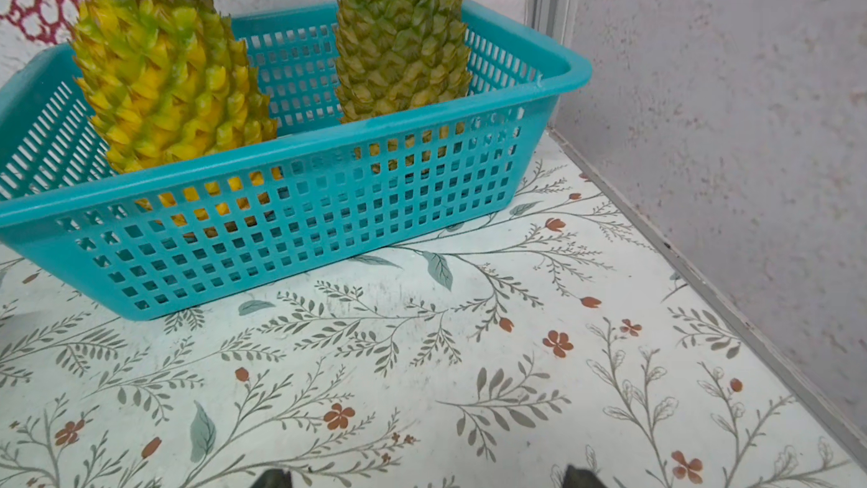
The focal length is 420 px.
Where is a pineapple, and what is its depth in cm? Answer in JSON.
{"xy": [402, 30], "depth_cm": 29.0}
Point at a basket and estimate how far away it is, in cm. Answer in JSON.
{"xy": [178, 235], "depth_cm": 22.3}
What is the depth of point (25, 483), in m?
0.199
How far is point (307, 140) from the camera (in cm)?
20.2
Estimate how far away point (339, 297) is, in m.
0.277
